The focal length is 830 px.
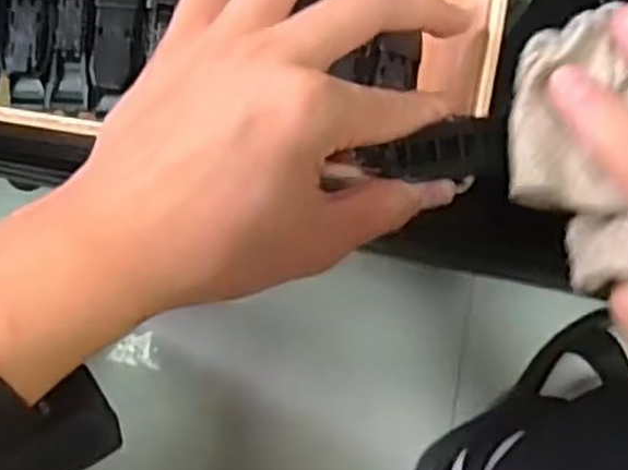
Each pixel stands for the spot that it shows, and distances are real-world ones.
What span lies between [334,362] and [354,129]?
0.607m

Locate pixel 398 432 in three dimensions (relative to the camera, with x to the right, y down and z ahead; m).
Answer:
(0.079, 0.190, 0.847)

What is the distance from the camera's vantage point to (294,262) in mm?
270

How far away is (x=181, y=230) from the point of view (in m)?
0.252

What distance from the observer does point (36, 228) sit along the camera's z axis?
0.834ft

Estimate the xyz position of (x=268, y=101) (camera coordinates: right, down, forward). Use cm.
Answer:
(-1.4, -4.1, 24.7)

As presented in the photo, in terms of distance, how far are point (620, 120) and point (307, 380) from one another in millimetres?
615

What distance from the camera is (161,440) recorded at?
0.827m

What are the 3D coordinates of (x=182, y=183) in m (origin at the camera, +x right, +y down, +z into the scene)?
(-0.040, -0.016, 0.249)

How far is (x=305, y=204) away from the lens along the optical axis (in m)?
0.264

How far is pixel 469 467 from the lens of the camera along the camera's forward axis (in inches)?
31.11

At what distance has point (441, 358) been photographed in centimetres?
83.9

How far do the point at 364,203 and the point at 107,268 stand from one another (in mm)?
90

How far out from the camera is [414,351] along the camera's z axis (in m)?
0.842

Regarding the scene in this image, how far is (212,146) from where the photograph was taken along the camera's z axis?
24.8cm

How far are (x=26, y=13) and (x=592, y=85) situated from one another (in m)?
0.243
